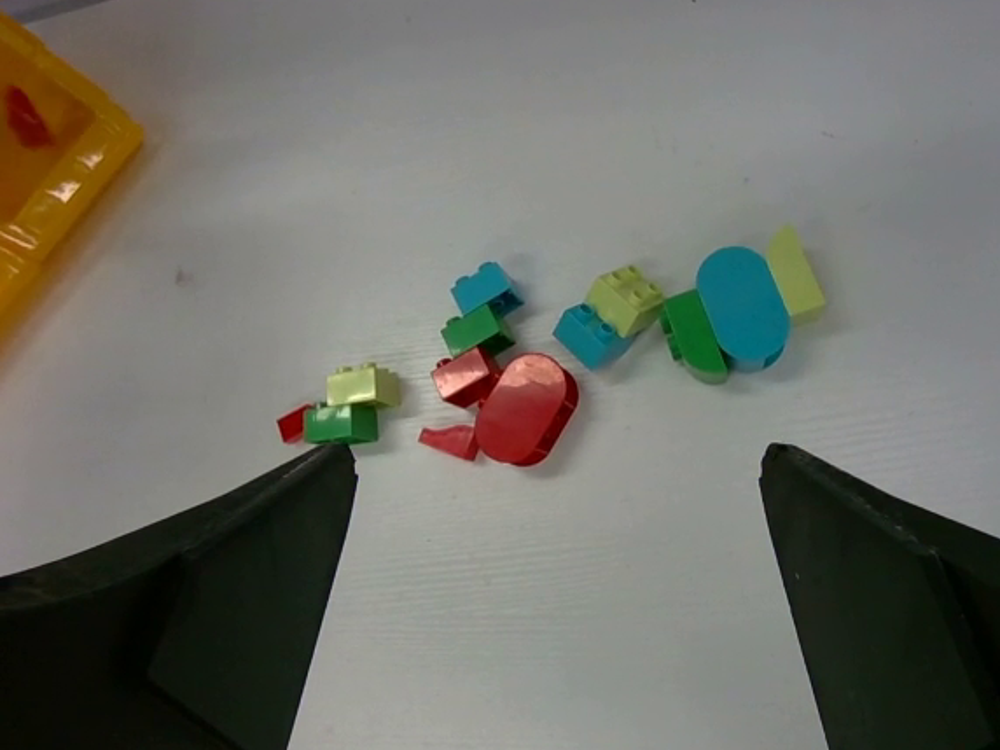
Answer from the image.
Left/right direction to push the yellow-green brick located at (625, 299) to the green brick located at (341, 420): left.
Vertical direction of the yellow-green brick located at (625, 299) from the green brick located at (341, 420) in the frame: up
